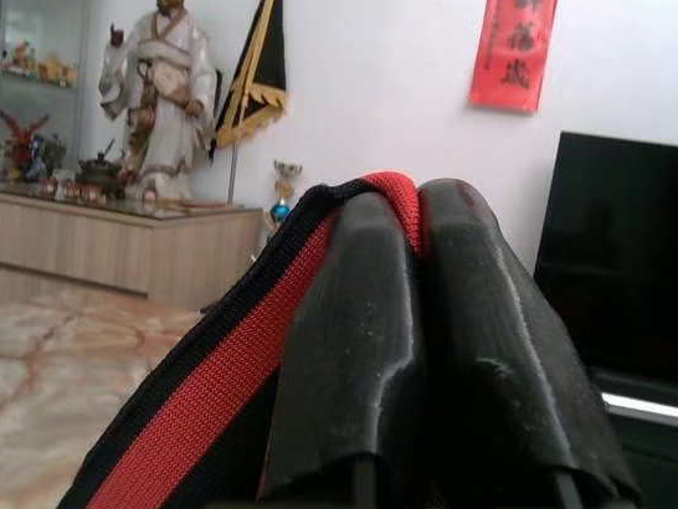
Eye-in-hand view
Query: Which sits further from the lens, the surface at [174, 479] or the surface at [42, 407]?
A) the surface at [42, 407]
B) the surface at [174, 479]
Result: A
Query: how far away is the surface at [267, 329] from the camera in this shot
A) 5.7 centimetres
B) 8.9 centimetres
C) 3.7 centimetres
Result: B
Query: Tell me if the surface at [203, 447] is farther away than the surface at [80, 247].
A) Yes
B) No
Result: B
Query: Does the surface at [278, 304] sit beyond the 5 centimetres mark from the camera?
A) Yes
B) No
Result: A
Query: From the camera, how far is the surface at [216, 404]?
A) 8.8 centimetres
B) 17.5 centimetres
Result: A
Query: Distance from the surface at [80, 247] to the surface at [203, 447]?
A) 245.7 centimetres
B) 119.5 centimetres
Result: B
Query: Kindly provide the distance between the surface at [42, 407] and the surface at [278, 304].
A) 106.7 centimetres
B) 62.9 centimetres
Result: B
